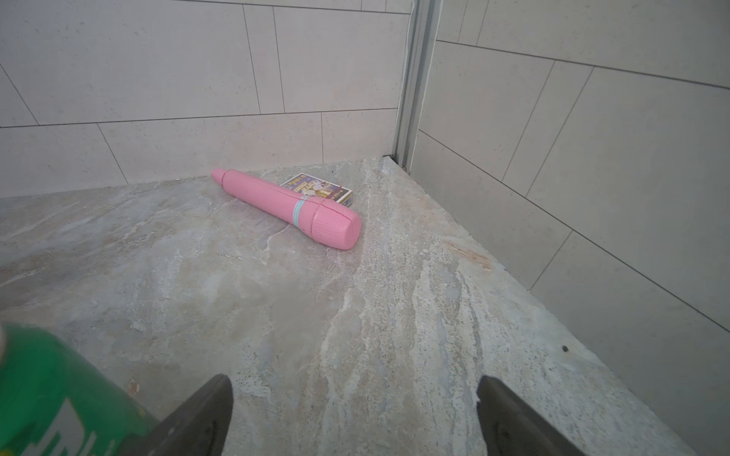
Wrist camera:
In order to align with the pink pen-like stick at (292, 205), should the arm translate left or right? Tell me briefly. Left, that's it.
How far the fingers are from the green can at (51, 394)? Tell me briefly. It measures 3.9 inches.
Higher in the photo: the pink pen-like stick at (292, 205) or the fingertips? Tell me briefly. In the photo, the pink pen-like stick at (292, 205) appears higher than the fingertips.
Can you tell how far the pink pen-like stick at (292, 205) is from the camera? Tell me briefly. Maybe 11.1 inches.
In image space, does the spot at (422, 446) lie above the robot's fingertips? No.
